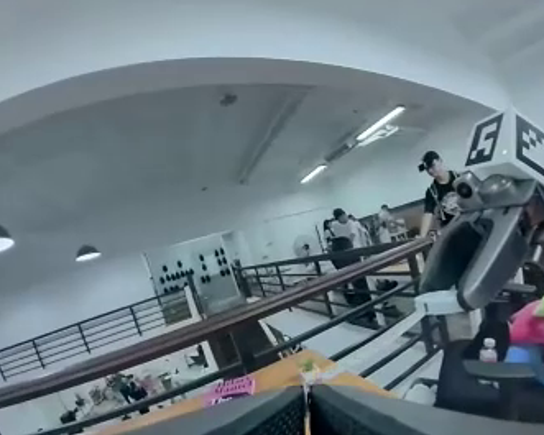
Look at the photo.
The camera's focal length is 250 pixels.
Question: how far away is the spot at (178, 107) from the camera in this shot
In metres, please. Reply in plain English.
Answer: The spot at (178, 107) sits about 3.33 m away.

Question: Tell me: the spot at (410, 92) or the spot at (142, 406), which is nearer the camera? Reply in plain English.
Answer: The spot at (142, 406) is the nearer one.

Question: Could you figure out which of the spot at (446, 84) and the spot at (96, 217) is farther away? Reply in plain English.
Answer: It would be the spot at (96, 217).

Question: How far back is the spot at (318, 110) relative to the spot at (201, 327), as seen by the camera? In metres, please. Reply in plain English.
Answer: Just about 3.40 m.

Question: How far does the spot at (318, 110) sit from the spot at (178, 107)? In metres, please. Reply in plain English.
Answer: roughly 2.31 m

